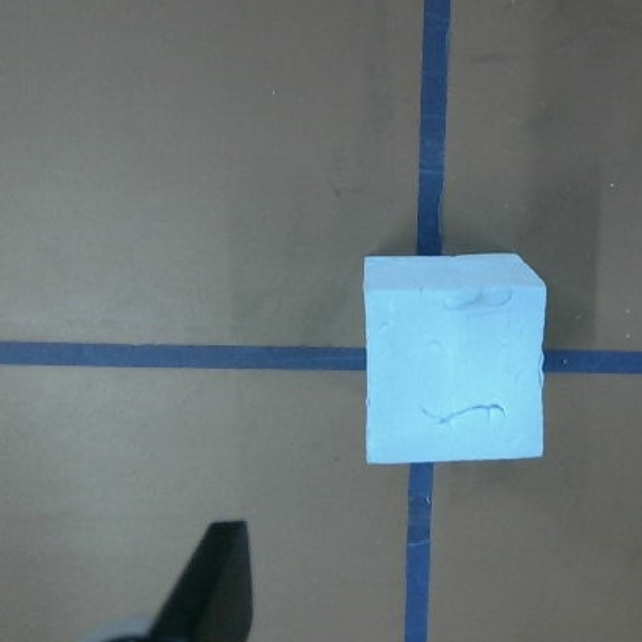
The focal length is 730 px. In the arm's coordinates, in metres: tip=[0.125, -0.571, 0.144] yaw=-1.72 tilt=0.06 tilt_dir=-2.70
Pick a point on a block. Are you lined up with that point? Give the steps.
Block: pixel (457, 324)
Spot straight below the gripper: (441, 404)
Gap right in the picture ≈ 0.005 m
Gap up in the picture ≈ 0.027 m
Picture right, in the arm's axes = (cos(yaw), sin(yaw)) = (cos(-1.72), sin(-1.72)) = (-0.149, -0.989)
Picture up, in the arm's axes = (-sin(yaw), cos(yaw)) = (0.989, -0.149)
Move = gap right × picture right + gap up × picture up = 0.005 × (-0.149, -0.989) + 0.027 × (0.989, -0.149) = (0.026, -0.009) m
New position = tip + move = (0.125, -0.571) + (0.026, -0.009) = (0.151, -0.580) m
Length of the move = √(0.026² + (-0.009)²) = 0.028 m
Lined up (within 0.02 m)? 0.028 ≥ 0.02, so no
